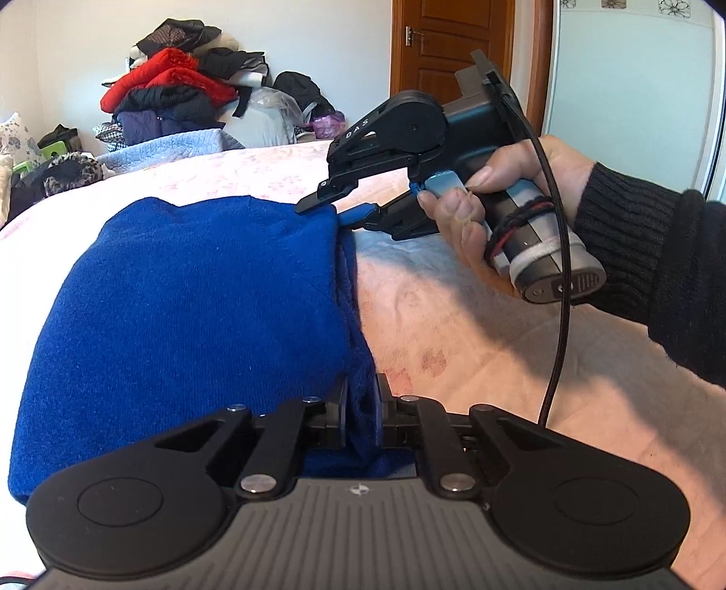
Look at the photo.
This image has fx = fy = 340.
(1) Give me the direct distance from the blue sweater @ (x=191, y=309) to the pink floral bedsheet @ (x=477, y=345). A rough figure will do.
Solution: approximately 16 centimeters
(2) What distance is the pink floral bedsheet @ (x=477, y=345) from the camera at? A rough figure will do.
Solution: approximately 20 centimeters
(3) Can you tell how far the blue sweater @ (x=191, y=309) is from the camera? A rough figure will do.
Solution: approximately 17 centimeters
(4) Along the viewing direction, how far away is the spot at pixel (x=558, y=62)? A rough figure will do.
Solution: approximately 86 centimeters
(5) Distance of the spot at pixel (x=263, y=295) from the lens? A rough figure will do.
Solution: approximately 18 centimeters
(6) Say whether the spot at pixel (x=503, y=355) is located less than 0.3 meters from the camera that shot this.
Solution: yes
